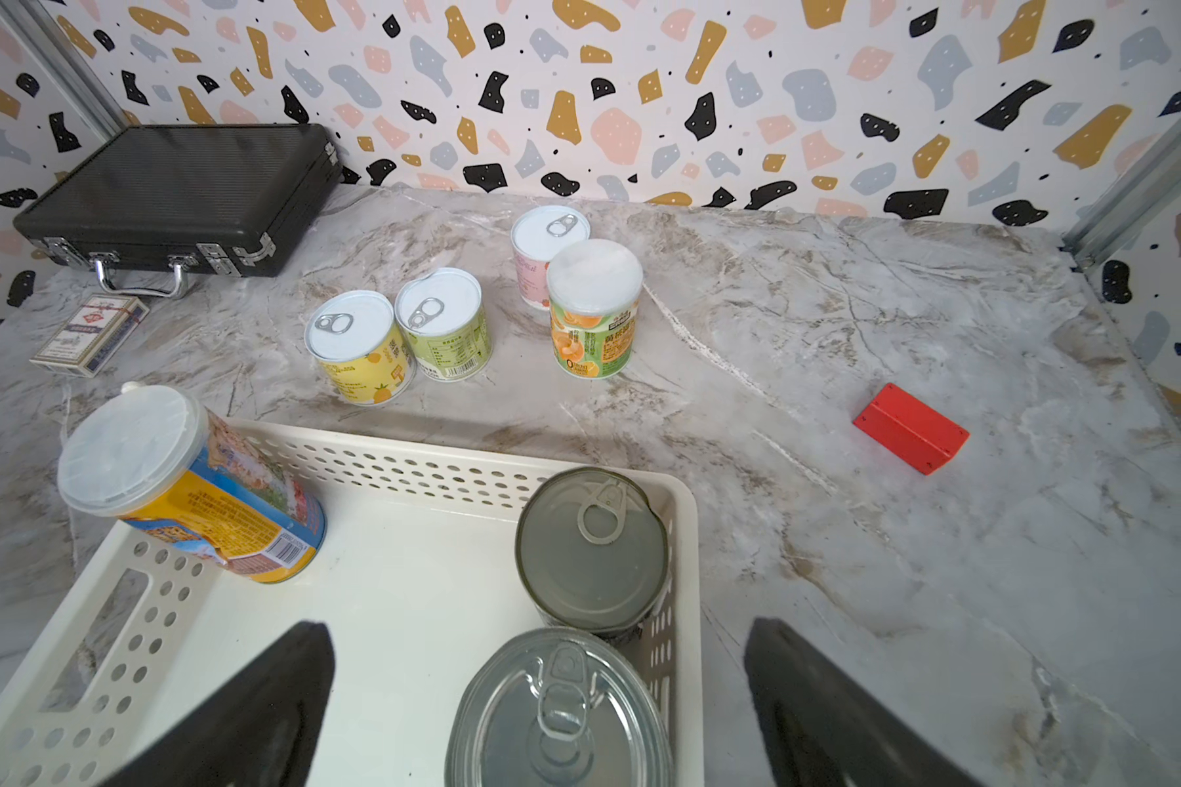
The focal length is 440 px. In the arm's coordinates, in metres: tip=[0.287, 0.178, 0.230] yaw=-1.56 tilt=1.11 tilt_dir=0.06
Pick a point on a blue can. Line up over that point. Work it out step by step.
Blue can: at (556, 715)
Where the gripper would land: (571, 691)
Gap right in the picture ≈ -0.006 m
Gap up in the picture ≈ -0.008 m
Picture right, in the arm's axes = (cos(yaw), sin(yaw)) = (cos(-1.56), sin(-1.56)) = (0.011, -1.000)
Picture up, in the arm's axes = (-sin(yaw), cos(yaw)) = (1.000, 0.011)
Move = gap right × picture right + gap up × picture up = -0.006 × (0.011, -1.000) + (-0.008) × (1.000, 0.011) = (-0.008, 0.006) m
New position = tip + move = (0.287, 0.178) + (-0.008, 0.006) = (0.279, 0.184) m
Length of the move = √((-0.008)² + 0.006²) = 0.010 m
Lined up to begin with (within 0.02 m)? 0.010 < 0.02, so yes
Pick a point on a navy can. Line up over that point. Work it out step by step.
Navy can: at (594, 545)
Where the gripper would land: (571, 691)
Gap right in the picture ≈ 0.013 m
Gap up in the picture ≈ 0.056 m
Picture right, in the arm's axes = (cos(yaw), sin(yaw)) = (cos(-1.56), sin(-1.56)) = (0.011, -1.000)
Picture up, in the arm's axes = (-sin(yaw), cos(yaw)) = (1.000, 0.011)
Move = gap right × picture right + gap up × picture up = 0.013 × (0.011, -1.000) + 0.056 × (1.000, 0.011) = (0.056, -0.012) m
New position = tip + move = (0.287, 0.178) + (0.056, -0.012) = (0.343, 0.166) m
Length of the move = √(0.056² + (-0.012)²) = 0.057 m
Lined up to begin with (within 0.02 m)? 0.057 ≥ 0.02, so no
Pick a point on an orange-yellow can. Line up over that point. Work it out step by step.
Orange-yellow can: at (194, 490)
Where the gripper would land: (571, 691)
Gap right in the picture ≈ -0.193 m
Gap up in the picture ≈ 0.081 m
Picture right, in the arm's axes = (cos(yaw), sin(yaw)) = (cos(-1.56), sin(-1.56)) = (0.011, -1.000)
Picture up, in the arm's axes = (-sin(yaw), cos(yaw)) = (1.000, 0.011)
Move = gap right × picture right + gap up × picture up = -0.193 × (0.011, -1.000) + 0.081 × (1.000, 0.011) = (0.079, 0.194) m
New position = tip + move = (0.287, 0.178) + (0.079, 0.194) = (0.366, 0.372) m
Length of the move = √(0.079² + 0.194²) = 0.209 m
Lined up to begin with (within 0.02 m)? 0.209 ≥ 0.02, so no
